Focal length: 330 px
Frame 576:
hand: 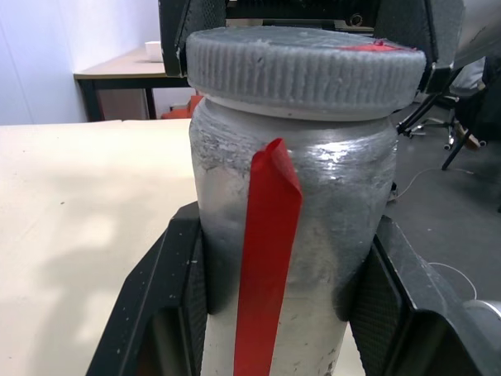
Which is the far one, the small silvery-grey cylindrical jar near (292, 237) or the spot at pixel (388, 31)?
spot at pixel (388, 31)

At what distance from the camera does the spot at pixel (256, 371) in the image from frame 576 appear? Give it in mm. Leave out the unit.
77

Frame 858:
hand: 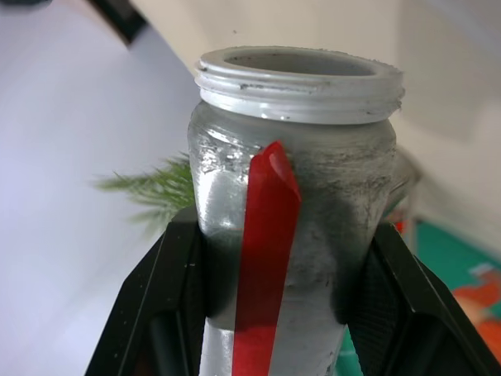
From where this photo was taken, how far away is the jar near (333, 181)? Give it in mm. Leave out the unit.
60

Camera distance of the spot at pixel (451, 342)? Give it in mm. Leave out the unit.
57

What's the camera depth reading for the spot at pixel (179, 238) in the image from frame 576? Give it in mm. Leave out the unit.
72

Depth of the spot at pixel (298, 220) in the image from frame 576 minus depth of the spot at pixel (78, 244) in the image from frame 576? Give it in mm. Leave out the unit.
-284

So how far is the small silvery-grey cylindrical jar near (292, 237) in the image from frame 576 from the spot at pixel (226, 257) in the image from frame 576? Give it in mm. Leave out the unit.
17

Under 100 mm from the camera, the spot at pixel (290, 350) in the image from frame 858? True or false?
true

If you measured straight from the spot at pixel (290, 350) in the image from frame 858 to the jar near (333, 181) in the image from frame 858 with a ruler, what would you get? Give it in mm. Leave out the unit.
44

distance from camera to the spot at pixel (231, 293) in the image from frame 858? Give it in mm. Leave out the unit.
72

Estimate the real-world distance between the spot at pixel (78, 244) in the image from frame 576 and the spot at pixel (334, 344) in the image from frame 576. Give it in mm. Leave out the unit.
332

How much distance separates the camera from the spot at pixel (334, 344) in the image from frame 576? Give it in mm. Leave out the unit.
84

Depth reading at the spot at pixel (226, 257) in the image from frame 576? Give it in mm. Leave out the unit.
70

